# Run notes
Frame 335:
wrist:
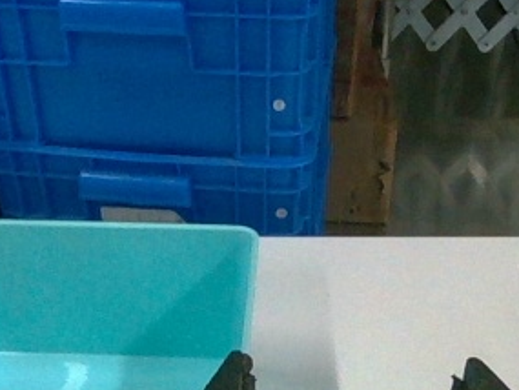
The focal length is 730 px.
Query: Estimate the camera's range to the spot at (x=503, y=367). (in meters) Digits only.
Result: 0.489
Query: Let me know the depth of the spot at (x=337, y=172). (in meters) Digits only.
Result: 1.099
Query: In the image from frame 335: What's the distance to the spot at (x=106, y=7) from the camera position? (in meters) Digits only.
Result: 0.599
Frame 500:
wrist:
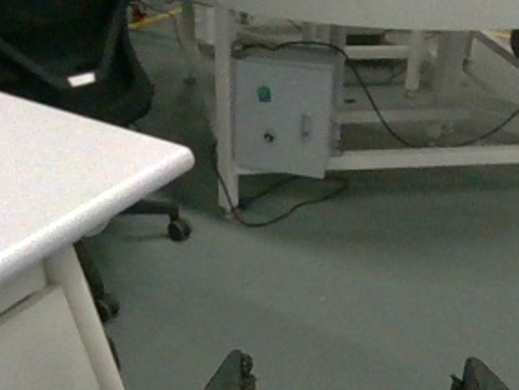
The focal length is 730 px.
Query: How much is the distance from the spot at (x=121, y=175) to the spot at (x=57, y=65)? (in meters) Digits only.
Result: 0.898
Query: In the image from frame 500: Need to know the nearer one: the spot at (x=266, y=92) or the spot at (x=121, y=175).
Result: spot at (x=121, y=175)
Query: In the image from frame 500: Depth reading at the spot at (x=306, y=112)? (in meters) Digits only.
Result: 1.912
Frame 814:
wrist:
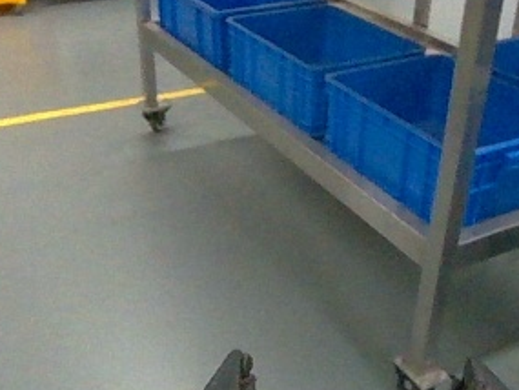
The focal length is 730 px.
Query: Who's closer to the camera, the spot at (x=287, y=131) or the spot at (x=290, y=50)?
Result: spot at (x=287, y=131)
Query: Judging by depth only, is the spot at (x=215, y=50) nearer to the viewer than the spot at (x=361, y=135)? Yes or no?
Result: No.
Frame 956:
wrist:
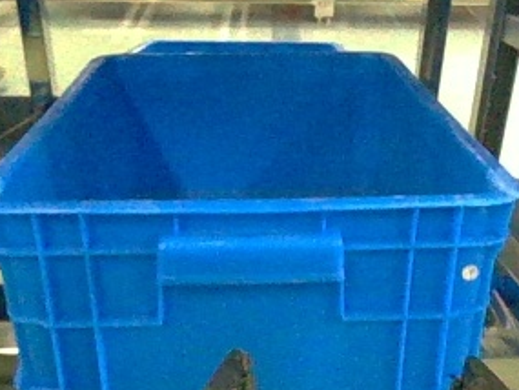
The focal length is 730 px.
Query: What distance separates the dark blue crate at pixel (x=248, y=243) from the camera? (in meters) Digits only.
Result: 0.410
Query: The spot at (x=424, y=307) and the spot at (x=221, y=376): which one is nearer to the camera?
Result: spot at (x=221, y=376)
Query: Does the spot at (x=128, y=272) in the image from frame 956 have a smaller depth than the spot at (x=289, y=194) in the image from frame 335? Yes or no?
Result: Yes.
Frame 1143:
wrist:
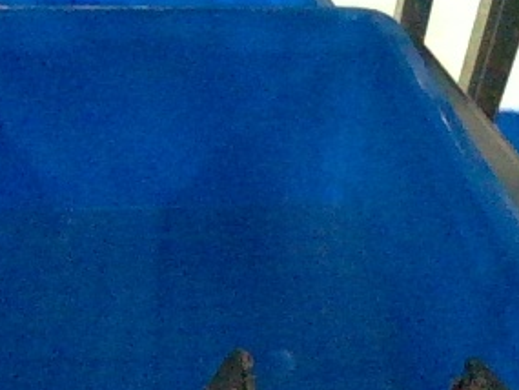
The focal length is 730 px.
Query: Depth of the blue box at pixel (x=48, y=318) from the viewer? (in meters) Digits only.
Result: 0.480
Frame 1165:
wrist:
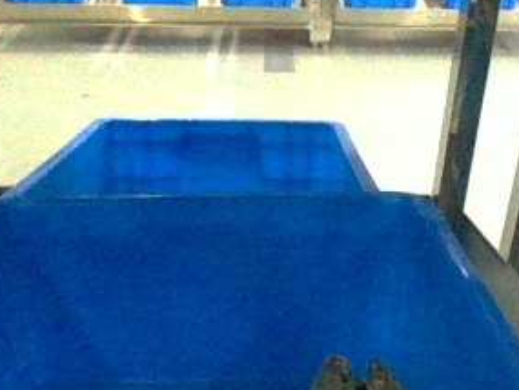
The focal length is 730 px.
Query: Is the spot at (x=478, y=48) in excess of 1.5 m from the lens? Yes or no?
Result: No.
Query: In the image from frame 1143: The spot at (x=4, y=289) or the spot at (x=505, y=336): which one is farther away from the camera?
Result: spot at (x=4, y=289)
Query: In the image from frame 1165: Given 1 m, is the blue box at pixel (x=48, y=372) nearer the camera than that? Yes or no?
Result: Yes.
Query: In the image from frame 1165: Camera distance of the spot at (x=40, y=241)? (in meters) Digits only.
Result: 0.550
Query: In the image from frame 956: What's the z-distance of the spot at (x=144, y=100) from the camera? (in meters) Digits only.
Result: 0.800
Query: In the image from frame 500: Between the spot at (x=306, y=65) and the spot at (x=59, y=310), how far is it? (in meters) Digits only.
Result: 1.166
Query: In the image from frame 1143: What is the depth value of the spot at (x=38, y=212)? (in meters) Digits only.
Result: 0.568
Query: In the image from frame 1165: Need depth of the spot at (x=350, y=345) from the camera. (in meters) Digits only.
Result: 0.589
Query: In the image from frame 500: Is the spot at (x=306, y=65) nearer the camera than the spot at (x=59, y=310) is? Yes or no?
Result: No.
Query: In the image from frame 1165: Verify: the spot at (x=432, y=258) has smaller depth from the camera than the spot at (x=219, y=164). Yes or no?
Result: Yes.
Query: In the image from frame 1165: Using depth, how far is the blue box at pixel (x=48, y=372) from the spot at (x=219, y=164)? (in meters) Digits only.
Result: 0.485
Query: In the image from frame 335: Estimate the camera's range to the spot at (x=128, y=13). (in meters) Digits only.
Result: 0.598
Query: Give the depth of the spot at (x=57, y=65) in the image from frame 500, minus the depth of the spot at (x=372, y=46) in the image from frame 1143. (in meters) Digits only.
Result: 1.018
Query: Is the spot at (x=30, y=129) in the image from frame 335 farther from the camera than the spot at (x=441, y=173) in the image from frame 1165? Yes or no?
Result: No.
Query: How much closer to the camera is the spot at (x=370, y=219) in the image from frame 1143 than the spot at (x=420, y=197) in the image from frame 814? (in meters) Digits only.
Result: 0.809
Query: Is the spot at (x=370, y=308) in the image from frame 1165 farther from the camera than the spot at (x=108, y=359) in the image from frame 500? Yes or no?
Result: No.
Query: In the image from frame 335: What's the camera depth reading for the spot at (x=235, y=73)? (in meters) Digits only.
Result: 0.625
